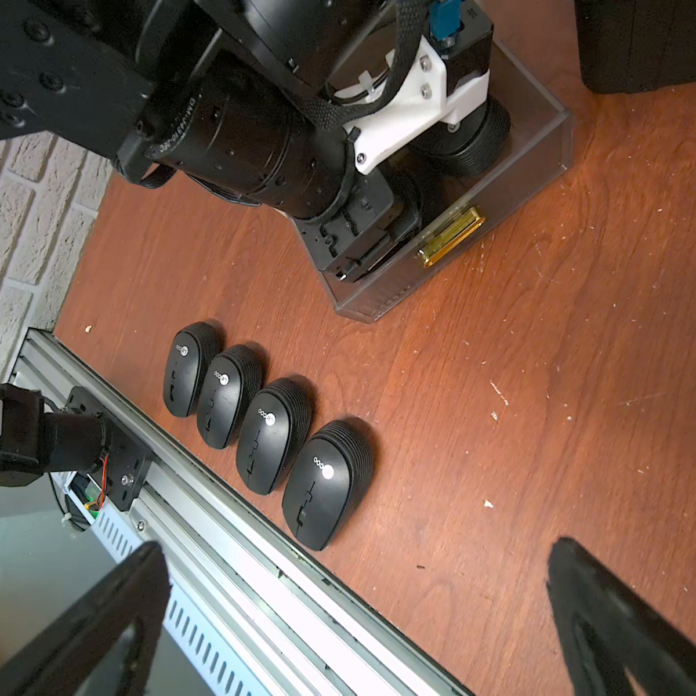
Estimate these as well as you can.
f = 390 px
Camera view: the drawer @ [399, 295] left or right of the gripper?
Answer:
Right
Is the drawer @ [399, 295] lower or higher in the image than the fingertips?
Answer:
Higher
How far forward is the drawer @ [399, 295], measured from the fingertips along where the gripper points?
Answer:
23.5 cm
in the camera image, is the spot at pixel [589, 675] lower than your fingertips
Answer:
Yes
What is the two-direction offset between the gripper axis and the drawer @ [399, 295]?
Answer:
Right by 2.7 cm / down by 2.1 cm
